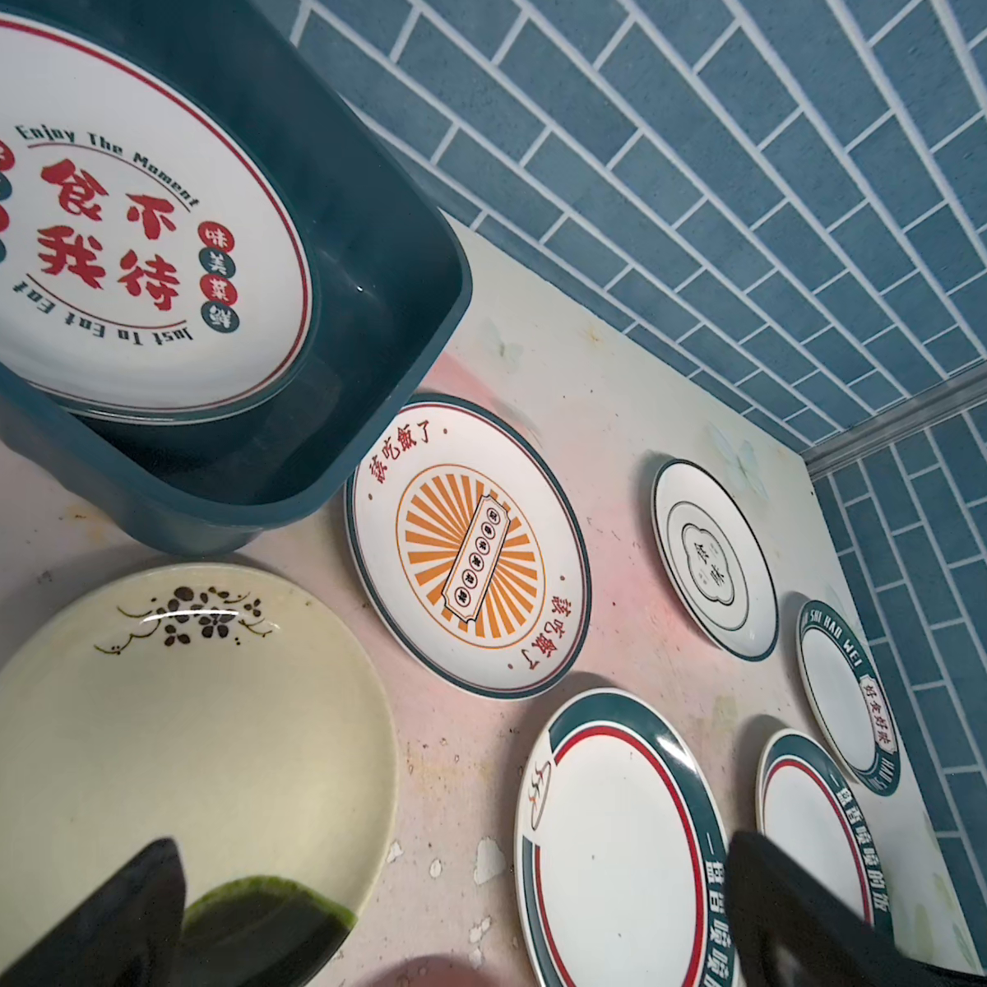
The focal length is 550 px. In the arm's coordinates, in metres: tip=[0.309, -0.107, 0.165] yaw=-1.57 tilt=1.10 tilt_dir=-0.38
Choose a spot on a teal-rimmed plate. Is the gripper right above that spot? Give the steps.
Teal-rimmed plate: at (618, 817)
Spot straight below the gripper: (195, 869)
Gap right in the image ≈ 0.236 m
Gap up in the image ≈ 0.025 m
Image right, in the arm's axes = (cos(yaw), sin(yaw)) = (cos(-1.57), sin(-1.57)) = (0.001, -1.000)
Image up, in the arm's axes = (-sin(yaw), cos(yaw)) = (1.000, 0.001)
Move = gap right * image right + gap up * image up = 0.236 * (0.001, -1.000) + 0.025 * (1.000, 0.001) = (0.025, -0.236) m
New position = tip + move = (0.309, -0.107) + (0.025, -0.236) = (0.334, -0.343) m
Length of the move = sqrt(0.025^2 + (-0.236)^2) = 0.237 m
Lined up (within 0.02 m)? 0.237 >= 0.02, so no
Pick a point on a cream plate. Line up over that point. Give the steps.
Cream plate: at (185, 714)
Spot straight below the gripper: (195, 869)
Gap right in the image ≈ -0.015 m
Gap up in the image ≈ 0.050 m
Image right, in the arm's axes = (cos(yaw), sin(yaw)) = (cos(-1.57), sin(-1.57)) = (0.001, -1.000)
Image up, in the arm's axes = (-sin(yaw), cos(yaw)) = (1.000, 0.001)
Move = gap right * image right + gap up * image up = -0.015 * (0.001, -1.000) + 0.050 * (1.000, 0.001) = (0.050, 0.015) m
New position = tip + move = (0.309, -0.107) + (0.050, 0.015) = (0.359, -0.092) m
Length of the move = sqrt(0.050^2 + 0.015^2) = 0.052 m
Already lined up (within 0.02 m)? 0.052 >= 0.02, so no
